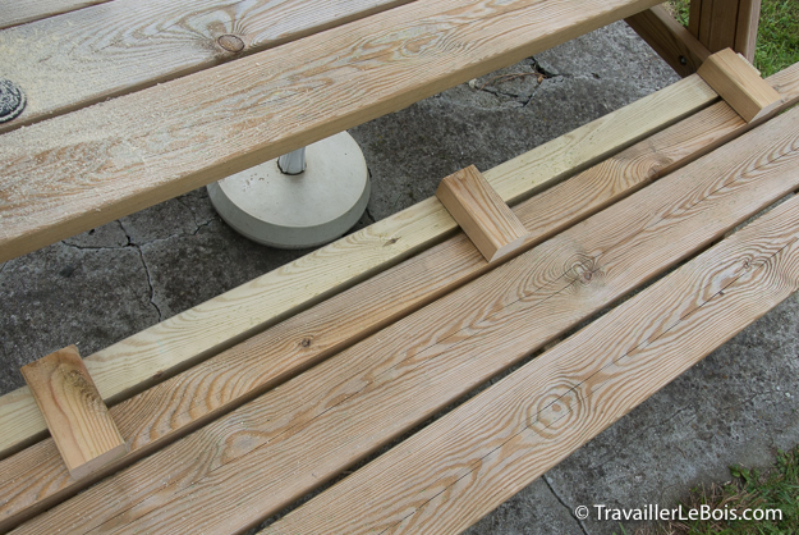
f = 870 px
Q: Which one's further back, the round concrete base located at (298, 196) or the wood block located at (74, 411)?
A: round concrete base
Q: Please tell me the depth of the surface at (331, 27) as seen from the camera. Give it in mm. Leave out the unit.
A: 1290
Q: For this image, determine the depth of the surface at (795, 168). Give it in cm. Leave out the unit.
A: 160.6
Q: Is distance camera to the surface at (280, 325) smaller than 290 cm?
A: yep
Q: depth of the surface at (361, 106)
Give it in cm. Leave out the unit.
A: 122.4
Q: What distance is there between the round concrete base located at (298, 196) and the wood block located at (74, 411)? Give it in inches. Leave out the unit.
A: 30.6
